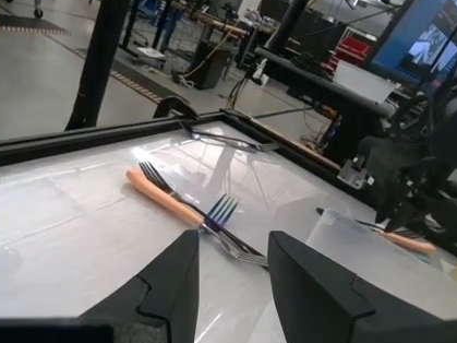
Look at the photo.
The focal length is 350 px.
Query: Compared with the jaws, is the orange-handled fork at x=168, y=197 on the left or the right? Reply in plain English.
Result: Should be left.
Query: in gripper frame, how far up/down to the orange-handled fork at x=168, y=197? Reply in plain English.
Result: Move the gripper 10.0 cm down.
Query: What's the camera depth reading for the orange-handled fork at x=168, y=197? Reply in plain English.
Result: That's 41.4 cm.
